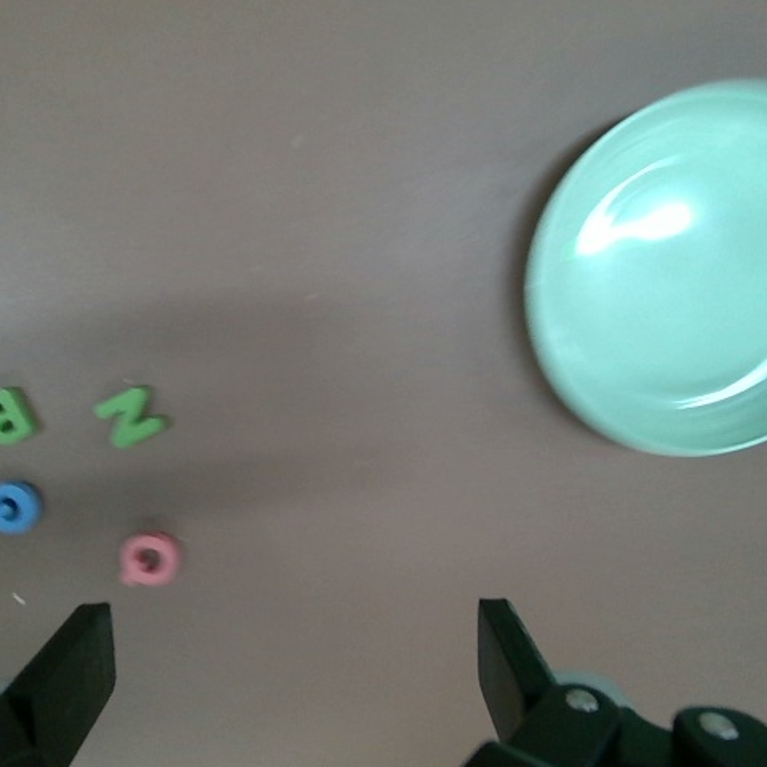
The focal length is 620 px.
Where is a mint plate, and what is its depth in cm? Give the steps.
Pixel: (692, 272)
Edges: (683, 90), (683, 456)
Size in pixels = 456 - 90 = 366 px
True size ≈ 19.8 cm
Depth = focal length · true size / size in pixels = 620 · 19.8 / 366 = 33.5 cm
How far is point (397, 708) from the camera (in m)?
0.41
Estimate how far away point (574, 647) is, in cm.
39.8
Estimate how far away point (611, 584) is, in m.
0.39
